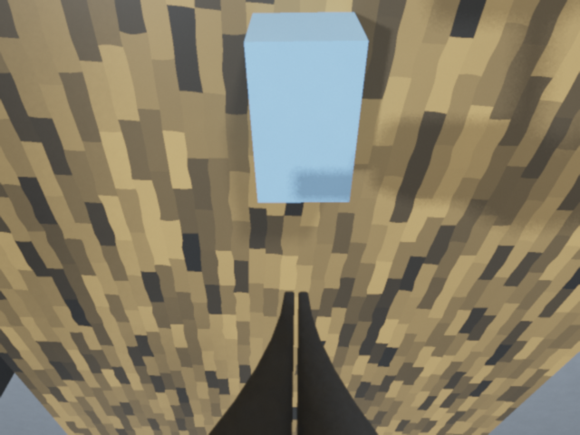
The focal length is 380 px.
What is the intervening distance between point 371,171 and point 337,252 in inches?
3.22

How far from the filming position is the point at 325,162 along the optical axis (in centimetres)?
19.9

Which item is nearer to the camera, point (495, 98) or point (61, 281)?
point (495, 98)

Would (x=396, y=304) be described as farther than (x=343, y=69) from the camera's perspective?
Yes

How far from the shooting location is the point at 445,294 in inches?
13.75

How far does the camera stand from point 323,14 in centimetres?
19.3

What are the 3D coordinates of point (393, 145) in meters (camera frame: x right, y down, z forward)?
(0.067, -0.047, 0.246)

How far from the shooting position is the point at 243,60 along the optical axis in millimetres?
211

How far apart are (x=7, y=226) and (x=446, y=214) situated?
337mm

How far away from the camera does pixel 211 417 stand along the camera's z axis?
53.6 cm

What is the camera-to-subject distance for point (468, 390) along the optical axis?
0.48 metres

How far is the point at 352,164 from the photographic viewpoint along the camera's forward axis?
20.0cm

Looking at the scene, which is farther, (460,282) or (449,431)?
(449,431)

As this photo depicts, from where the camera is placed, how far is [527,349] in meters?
0.41

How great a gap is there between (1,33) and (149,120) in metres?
0.08

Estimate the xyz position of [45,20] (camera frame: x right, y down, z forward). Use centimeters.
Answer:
(-12.7, -10.3, 19.8)

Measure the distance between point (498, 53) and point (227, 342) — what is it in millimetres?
349
